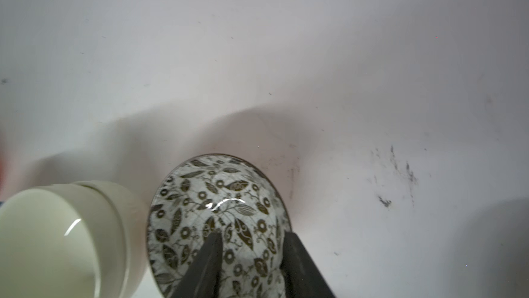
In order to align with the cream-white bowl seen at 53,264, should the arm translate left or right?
Left
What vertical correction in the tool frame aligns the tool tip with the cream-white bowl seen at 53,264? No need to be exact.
Down: 4 inches
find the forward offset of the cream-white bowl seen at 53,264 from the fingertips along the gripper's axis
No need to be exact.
~2 inches
